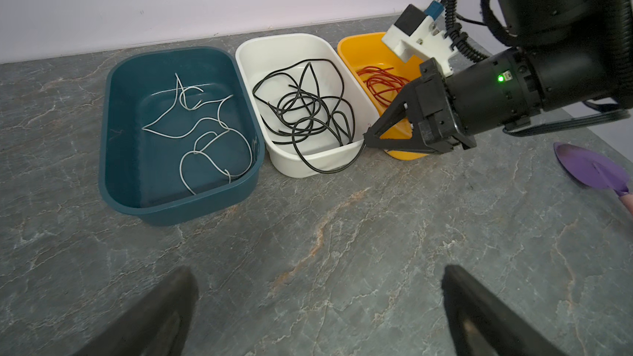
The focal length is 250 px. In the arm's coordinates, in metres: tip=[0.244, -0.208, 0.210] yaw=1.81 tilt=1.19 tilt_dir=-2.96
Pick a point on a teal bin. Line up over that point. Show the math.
Teal bin: at (140, 183)
Going straight down, the gripper lands at: (283, 339)
Gap right in the picture: about -0.186 m
Gap up in the picture: about 0.144 m
Picture right, in the arm's axes = (cos(yaw), sin(yaw)) = (cos(1.81), sin(1.81)) = (-0.237, 0.972)
Picture up, in the arm's axes = (-sin(yaw), cos(yaw)) = (-0.972, -0.237)
Move = gap right * picture right + gap up * picture up = -0.186 * (-0.237, 0.972) + 0.144 * (-0.972, -0.237) = (-0.096, -0.215) m
New position = tip + move = (0.244, -0.208) + (-0.096, -0.215) = (0.148, -0.423) m
Distance to move = sqrt((-0.096)^2 + (-0.215)^2) = 0.235 m
Lined up already (within 0.02 m)? 0.235 >= 0.02, so no
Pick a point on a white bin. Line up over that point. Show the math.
White bin: at (265, 54)
Going straight down, the gripper lands at: (283, 339)
Gap right in the picture: about -0.057 m
Gap up in the picture: about 0.366 m
Picture right, in the arm's axes = (cos(yaw), sin(yaw)) = (cos(1.81), sin(1.81)) = (-0.237, 0.972)
Picture up, in the arm's axes = (-sin(yaw), cos(yaw)) = (-0.972, -0.237)
Move = gap right * picture right + gap up * picture up = -0.057 * (-0.237, 0.972) + 0.366 * (-0.972, -0.237) = (-0.342, -0.142) m
New position = tip + move = (0.244, -0.208) + (-0.342, -0.142) = (-0.098, -0.350) m
Distance to move = sqrt((-0.342)^2 + (-0.142)^2) = 0.370 m
Lined up already (within 0.02 m)? 0.370 >= 0.02, so no
